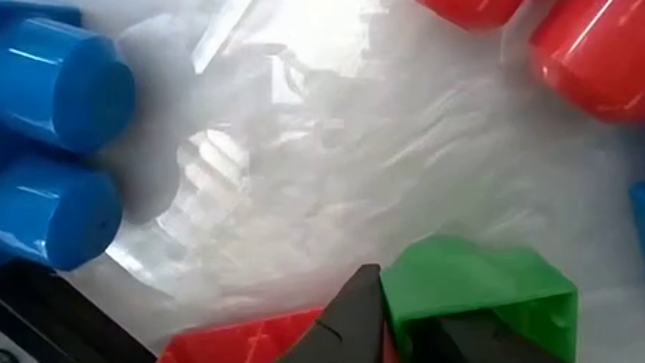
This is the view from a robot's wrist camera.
Say the depth of the green block at (483, 295). Round it.
8 cm
Point (275, 10) to point (473, 88), how far? Round it.
5 cm
Which object has the greater depth, point (37, 32) or point (131, 336)?
point (131, 336)
What distance separates point (275, 10) from the camera? Round it.
12 cm
Depth estimate for point (255, 292), please. Round it.
14 cm
